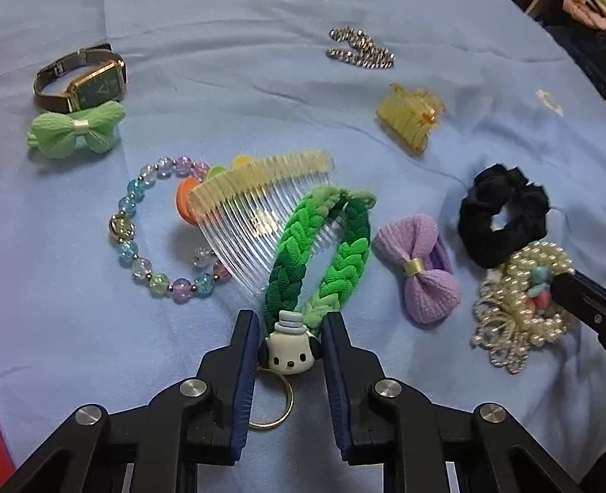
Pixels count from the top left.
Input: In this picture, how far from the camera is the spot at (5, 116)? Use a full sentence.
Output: The spot at (5, 116) is at a depth of 5.4 inches.
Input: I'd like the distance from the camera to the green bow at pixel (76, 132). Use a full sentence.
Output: The estimated depth of the green bow at pixel (76, 132) from the camera is 5.0 inches.
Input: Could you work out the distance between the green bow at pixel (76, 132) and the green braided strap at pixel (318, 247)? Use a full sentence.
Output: The direct distance between the green bow at pixel (76, 132) and the green braided strap at pixel (318, 247) works out to 4.8 inches.
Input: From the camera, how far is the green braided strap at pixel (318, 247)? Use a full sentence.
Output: By my estimate, the green braided strap at pixel (318, 247) is 5.9 inches from the camera.
